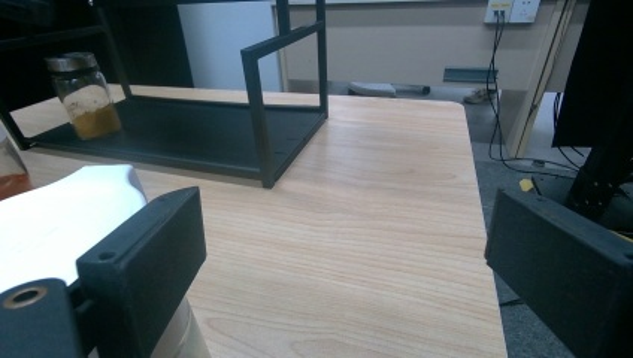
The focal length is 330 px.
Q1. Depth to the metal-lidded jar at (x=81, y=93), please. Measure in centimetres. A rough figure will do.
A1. 47 centimetres.

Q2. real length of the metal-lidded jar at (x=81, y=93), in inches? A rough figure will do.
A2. 5 inches.

